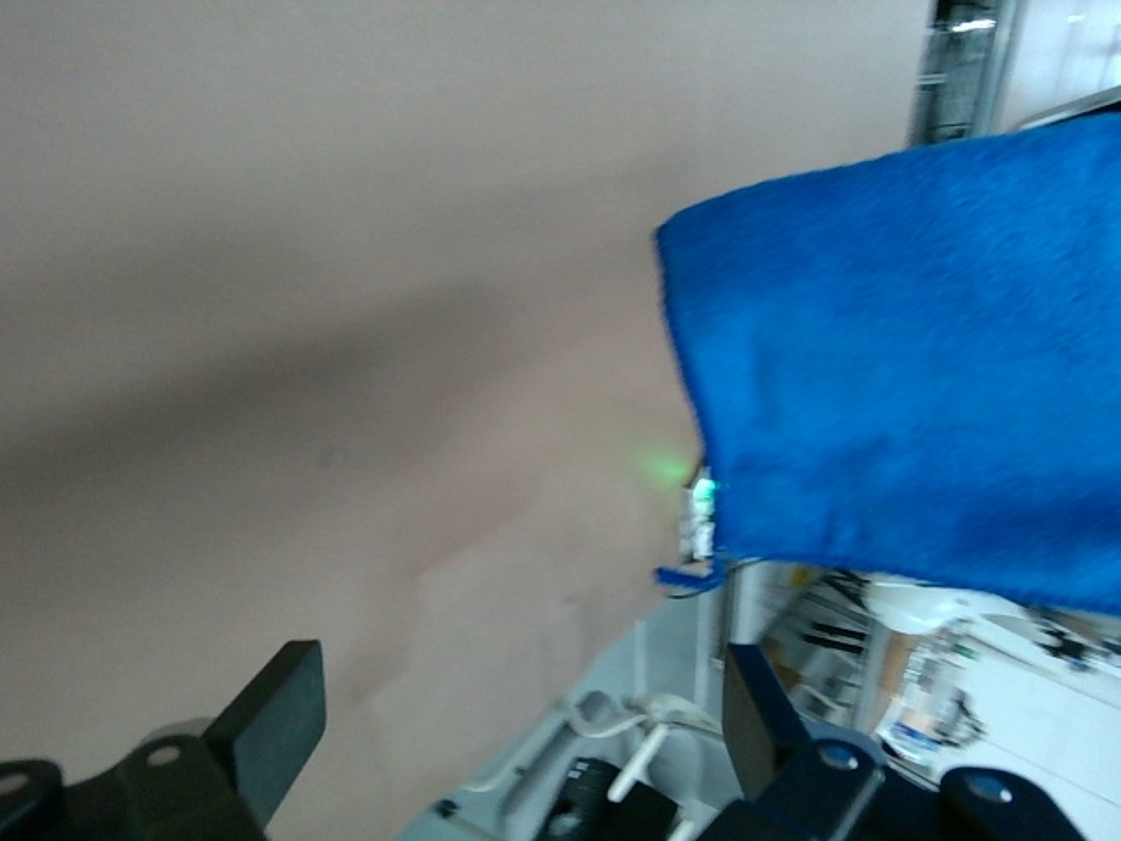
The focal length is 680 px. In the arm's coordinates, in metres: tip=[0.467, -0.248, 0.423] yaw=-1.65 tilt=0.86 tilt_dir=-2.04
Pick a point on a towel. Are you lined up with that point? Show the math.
Towel: pixel (897, 323)
Where the gripper would land if lowered straight down: (64, 368)
Error right in the picture ≈ 0.172 m
Error up in the picture ≈ 0.061 m
Picture right, in the arm's axes = (cos(yaw), sin(yaw)) = (cos(-1.65), sin(-1.65)) = (-0.079, -0.997)
Picture up, in the arm's axes = (-sin(yaw), cos(yaw)) = (0.997, -0.079)
Move = error right × picture right + error up × picture up = 0.172 × (-0.079, -0.997) + 0.061 × (0.997, -0.079) = (0.047, -0.176) m
Target = tip + move = (0.467, -0.248) + (0.047, -0.176) = (0.514, -0.424) m
Distance to move = √(0.047² + (-0.176)²) = 0.182 m
Lined up (within 0.02 m)? 0.182 ≥ 0.02, so no
